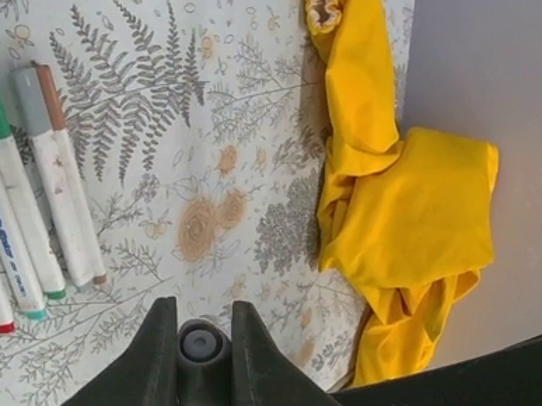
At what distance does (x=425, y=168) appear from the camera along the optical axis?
605 mm

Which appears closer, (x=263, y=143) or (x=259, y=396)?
(x=259, y=396)

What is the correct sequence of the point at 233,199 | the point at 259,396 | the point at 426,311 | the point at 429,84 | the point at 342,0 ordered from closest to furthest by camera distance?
the point at 259,396
the point at 233,199
the point at 342,0
the point at 426,311
the point at 429,84

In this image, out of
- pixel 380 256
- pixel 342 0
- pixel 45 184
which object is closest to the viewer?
pixel 45 184

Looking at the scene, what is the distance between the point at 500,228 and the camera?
0.730 metres

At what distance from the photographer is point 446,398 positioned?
0.162 metres

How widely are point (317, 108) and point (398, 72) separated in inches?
7.52

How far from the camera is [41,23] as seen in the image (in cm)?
28.3

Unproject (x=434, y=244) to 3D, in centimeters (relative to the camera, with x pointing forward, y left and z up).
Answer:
(57.9, -15.2, -3.9)

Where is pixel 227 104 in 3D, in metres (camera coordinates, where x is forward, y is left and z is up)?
(0.421, 0.031, 0.068)

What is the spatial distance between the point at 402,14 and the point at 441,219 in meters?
0.228

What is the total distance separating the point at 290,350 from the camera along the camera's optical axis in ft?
1.871

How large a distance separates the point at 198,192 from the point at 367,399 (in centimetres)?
26.2

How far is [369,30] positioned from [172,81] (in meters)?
0.217

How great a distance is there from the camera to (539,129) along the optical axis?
69.0 centimetres

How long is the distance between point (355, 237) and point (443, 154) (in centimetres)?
15.8

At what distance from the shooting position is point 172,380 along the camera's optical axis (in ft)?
0.293

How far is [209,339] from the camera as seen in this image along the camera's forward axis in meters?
0.114

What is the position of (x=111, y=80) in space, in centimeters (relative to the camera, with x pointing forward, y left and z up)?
(32.7, 8.8, 6.7)

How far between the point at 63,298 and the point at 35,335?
0.025 metres

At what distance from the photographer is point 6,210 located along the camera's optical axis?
27.2 centimetres

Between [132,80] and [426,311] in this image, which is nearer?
[132,80]

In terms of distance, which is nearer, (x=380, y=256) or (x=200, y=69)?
(x=200, y=69)
